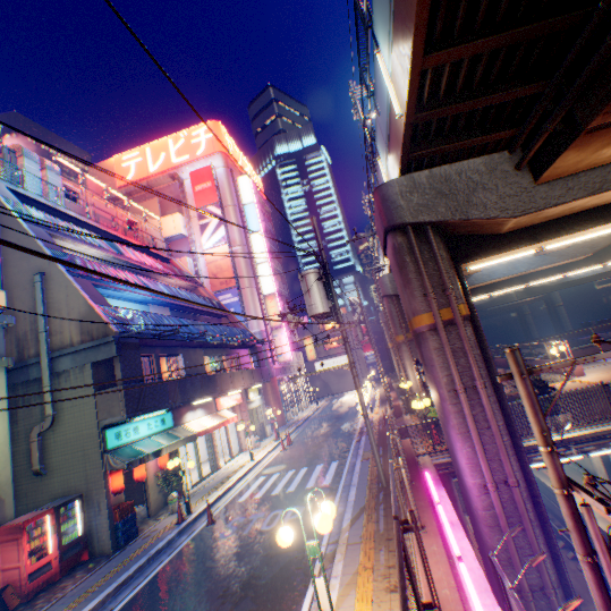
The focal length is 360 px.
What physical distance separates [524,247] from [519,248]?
147 millimetres

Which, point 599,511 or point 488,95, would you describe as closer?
point 488,95

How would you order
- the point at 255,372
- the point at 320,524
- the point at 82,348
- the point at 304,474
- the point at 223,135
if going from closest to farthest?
the point at 320,524, the point at 82,348, the point at 304,474, the point at 255,372, the point at 223,135

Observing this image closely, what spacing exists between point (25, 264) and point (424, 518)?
17.1m

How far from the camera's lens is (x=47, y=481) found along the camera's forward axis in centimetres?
1358

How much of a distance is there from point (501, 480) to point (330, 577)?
5.19 metres

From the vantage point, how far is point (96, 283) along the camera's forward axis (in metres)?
16.4

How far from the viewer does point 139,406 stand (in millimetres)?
14086

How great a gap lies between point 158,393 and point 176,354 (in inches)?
199

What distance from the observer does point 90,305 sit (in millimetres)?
14164

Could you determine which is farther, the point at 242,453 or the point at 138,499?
the point at 242,453

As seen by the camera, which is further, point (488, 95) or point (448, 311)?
point (448, 311)

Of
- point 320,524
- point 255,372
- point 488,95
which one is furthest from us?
point 255,372

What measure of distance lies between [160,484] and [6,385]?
786cm

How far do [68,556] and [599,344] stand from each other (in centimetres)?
1559

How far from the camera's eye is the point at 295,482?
16243 millimetres

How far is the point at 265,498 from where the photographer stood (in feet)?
49.5

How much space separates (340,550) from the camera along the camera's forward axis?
9.03 meters

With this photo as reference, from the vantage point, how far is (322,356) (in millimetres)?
58916

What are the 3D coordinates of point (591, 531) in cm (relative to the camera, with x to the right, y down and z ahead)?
(365, 287, 476)

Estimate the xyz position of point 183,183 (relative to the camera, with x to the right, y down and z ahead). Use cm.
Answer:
(-1272, -1277, 3715)

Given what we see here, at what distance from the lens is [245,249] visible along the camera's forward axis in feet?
121

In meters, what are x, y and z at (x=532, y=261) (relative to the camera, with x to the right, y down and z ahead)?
(14.33, -2.83, 22.84)
